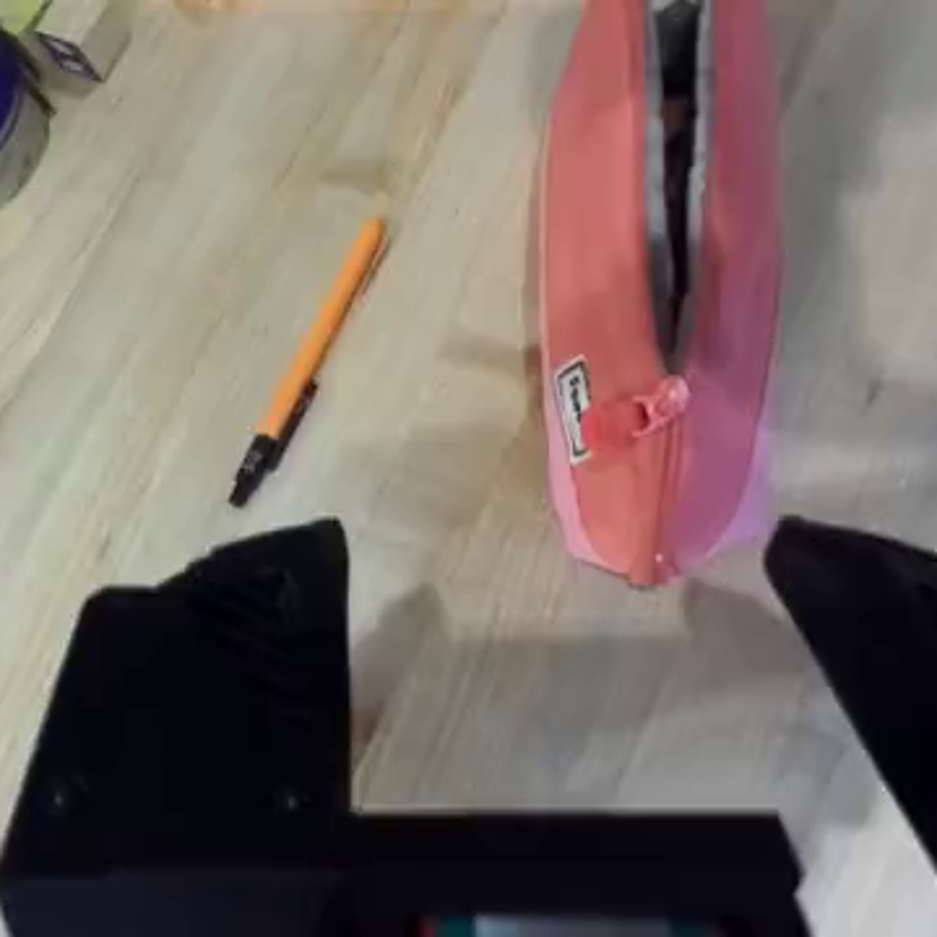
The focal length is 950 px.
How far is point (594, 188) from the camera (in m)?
0.338
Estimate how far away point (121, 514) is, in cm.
42.9
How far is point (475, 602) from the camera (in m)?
0.383
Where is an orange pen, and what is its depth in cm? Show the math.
Location: (311, 352)
Edge pixels: (235, 507), (384, 221)
Size in pixels = √((384 − 235)² + (507 − 221)²) = 322 px
Physical size ≈ 14.6 cm
Depth = focal length × physical size ÷ size in pixels = 950 × 14.6 ÷ 322 = 43.1 cm
